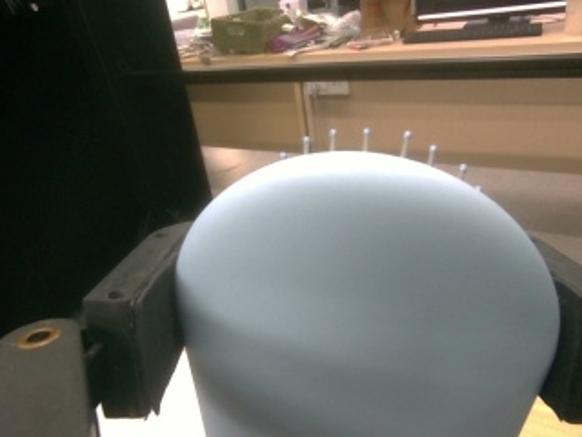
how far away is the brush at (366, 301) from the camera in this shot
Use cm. Approx. 6.8 cm.
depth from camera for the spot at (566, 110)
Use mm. Approx. 1260 mm.
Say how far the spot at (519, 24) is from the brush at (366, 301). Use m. Approx. 1.720 m.
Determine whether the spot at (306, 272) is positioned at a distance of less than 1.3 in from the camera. No.
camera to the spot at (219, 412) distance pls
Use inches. Approx. 3.3 in.
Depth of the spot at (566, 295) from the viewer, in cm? Approx. 7.1 cm.
